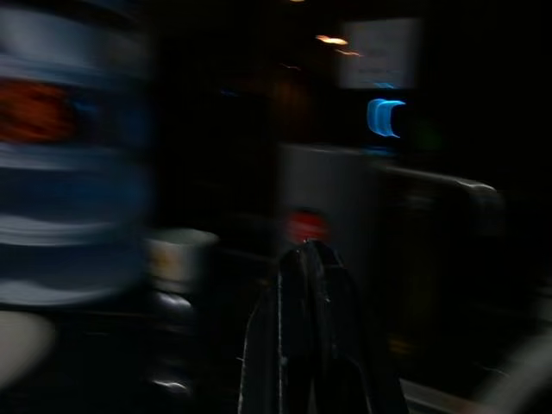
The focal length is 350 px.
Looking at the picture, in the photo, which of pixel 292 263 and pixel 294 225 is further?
pixel 294 225

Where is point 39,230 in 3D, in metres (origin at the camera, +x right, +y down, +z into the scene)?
(-0.300, 0.038, 0.445)

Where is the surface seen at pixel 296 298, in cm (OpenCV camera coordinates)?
(0.5, 2.2, 7.7)

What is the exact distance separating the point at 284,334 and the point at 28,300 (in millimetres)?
525

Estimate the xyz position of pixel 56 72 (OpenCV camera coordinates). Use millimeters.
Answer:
(-259, -152, 416)

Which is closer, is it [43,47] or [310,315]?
[310,315]

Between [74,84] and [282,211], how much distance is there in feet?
0.990

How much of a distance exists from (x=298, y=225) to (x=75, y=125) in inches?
12.31

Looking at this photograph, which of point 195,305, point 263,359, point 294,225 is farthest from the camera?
point 195,305

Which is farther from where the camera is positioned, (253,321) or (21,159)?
(21,159)

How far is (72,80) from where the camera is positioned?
42.9 cm

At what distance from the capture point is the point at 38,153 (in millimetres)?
424

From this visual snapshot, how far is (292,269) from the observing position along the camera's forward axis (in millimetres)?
88

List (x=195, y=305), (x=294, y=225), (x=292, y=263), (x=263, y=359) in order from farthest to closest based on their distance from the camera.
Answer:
(x=195, y=305)
(x=294, y=225)
(x=292, y=263)
(x=263, y=359)

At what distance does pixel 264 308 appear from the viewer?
7.8cm

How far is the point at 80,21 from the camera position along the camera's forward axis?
1.395 ft

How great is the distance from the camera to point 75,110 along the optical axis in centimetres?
44.1

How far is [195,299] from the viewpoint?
1.807 feet

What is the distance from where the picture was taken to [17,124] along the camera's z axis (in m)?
0.413

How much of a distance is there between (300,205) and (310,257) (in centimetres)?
28.2

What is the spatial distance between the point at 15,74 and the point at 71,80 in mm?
55

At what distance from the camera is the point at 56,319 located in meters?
0.467
